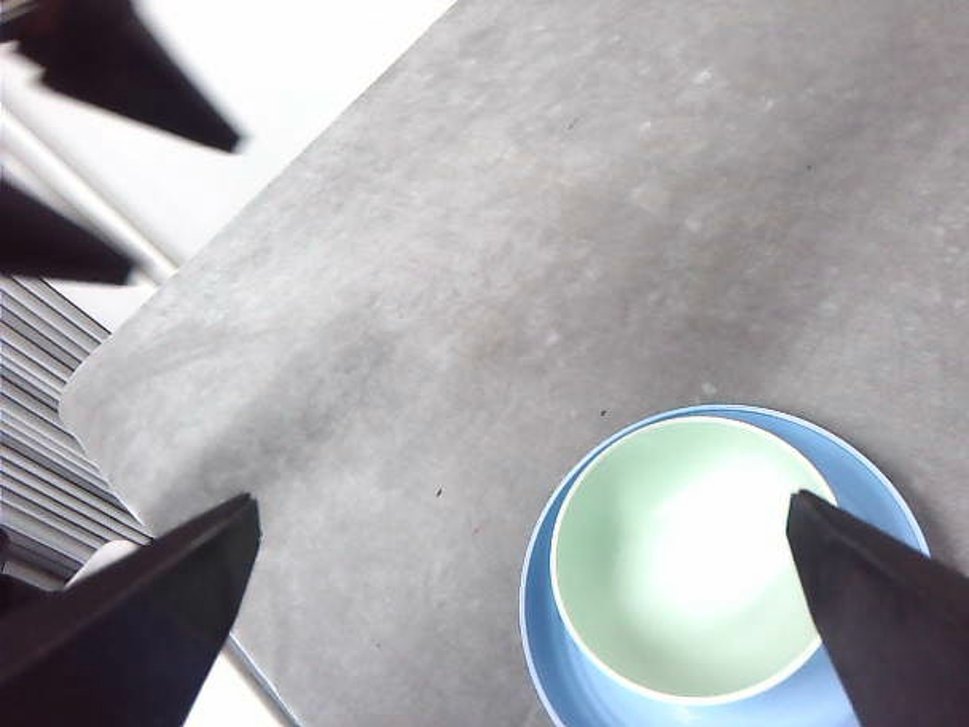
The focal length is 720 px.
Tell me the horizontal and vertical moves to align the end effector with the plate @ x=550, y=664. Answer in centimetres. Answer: right 1.4 cm, down 21.3 cm
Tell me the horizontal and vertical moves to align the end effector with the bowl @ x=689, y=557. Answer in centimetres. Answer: right 8.9 cm, down 17.5 cm
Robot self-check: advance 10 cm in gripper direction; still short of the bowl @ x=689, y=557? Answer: yes
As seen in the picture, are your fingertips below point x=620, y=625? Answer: no
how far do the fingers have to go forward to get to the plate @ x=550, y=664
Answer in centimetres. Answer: 17.8 cm
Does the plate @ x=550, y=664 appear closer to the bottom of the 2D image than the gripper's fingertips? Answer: yes
